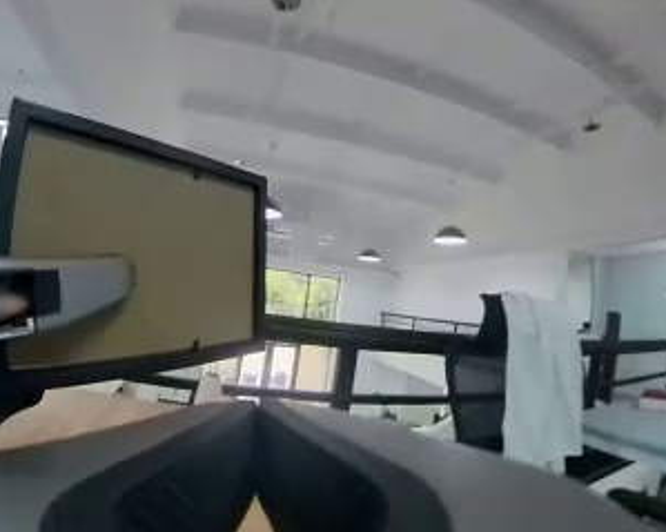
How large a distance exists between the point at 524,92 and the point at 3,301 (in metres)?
4.560

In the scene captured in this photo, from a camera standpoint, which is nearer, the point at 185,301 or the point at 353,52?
the point at 185,301

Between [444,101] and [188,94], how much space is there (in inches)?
129.84

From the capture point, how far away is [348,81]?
3.588 m

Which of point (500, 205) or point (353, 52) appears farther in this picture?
point (500, 205)

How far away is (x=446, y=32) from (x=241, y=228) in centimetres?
352.4

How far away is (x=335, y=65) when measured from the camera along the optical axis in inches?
130.82

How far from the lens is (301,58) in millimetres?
3247

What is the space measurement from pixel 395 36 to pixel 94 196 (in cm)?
362.2

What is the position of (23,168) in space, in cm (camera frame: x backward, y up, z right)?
(-11.6, 4.6, -14.8)

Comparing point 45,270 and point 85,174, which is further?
point 85,174

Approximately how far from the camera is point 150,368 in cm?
17.9

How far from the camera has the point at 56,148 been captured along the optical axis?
0.426ft

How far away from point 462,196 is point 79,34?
605.5 centimetres

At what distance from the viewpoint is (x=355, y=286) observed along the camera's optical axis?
7.475 metres

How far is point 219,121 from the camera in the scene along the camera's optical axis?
4392 mm

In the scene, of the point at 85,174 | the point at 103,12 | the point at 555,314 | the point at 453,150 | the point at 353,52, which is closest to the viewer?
the point at 85,174

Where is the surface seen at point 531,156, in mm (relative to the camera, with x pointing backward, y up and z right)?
(-4734, 1556, 3015)

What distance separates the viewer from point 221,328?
229 mm

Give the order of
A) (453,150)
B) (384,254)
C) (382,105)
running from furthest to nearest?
(384,254)
(453,150)
(382,105)

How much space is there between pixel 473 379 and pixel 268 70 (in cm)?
379.5

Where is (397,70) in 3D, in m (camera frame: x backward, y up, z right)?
(-3.391, 2.110, 0.775)

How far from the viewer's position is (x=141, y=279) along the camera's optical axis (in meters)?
0.174
